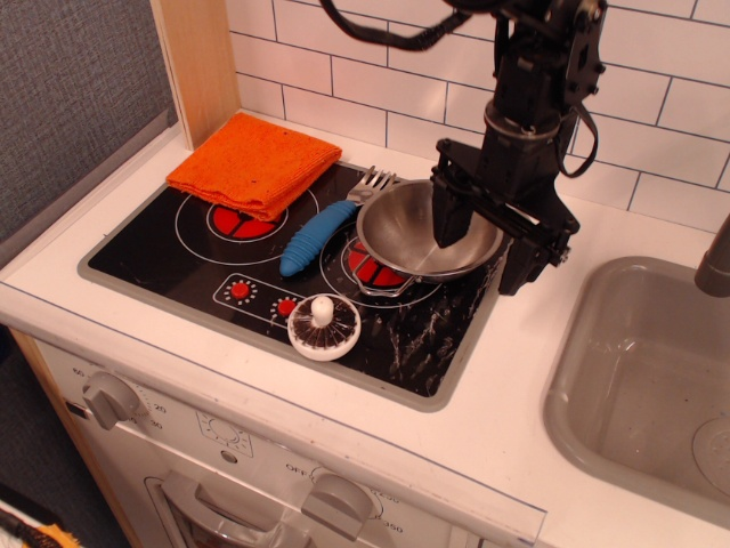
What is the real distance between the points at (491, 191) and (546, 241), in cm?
4.2
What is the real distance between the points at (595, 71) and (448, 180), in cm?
10.6
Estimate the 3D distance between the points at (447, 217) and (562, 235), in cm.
8.0
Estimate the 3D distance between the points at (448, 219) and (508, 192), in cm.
6.0
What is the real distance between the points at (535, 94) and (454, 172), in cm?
8.8
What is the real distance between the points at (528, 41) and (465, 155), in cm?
8.1
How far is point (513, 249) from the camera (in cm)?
39.9
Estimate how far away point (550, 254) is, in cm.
39.2
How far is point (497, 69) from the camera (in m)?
0.36
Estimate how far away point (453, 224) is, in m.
0.45
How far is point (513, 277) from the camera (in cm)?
41.0
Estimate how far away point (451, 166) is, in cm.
42.7
